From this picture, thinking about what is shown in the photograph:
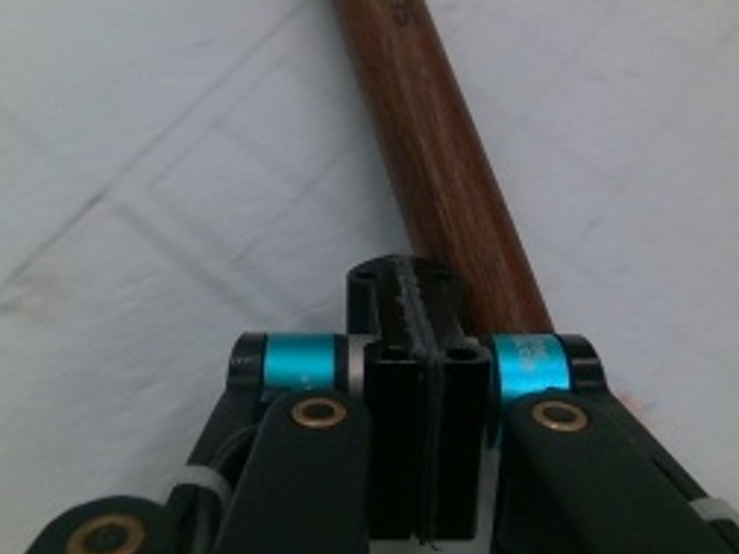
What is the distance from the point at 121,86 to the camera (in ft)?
0.425

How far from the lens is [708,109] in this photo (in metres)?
0.136

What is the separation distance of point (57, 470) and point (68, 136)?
0.213ft

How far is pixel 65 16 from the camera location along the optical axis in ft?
0.445

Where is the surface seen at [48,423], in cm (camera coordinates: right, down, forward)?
(-5.4, 2.5, 10.4)

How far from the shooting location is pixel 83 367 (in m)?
0.108

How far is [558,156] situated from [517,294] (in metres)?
0.051

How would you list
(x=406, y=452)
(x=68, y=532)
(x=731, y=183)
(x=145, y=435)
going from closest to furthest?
(x=68, y=532) < (x=406, y=452) < (x=145, y=435) < (x=731, y=183)

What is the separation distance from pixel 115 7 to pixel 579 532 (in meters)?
0.137

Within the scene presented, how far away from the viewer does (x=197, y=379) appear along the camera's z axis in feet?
0.356

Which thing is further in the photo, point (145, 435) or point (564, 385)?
point (145, 435)

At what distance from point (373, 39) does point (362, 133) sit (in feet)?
0.097

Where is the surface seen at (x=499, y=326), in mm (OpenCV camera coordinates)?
(18, 7, 89)

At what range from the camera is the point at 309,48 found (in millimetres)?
136

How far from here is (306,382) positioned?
77mm

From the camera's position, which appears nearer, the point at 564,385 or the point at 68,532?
the point at 68,532

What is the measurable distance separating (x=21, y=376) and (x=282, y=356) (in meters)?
0.058

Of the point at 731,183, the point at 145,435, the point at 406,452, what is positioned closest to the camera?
the point at 406,452

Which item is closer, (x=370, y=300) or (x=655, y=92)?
(x=370, y=300)

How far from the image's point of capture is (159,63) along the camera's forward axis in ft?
0.434

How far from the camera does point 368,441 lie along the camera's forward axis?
6.3 centimetres

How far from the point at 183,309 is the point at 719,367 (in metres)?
0.096

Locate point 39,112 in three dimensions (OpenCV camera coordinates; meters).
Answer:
(-0.067, -0.034, 0.126)
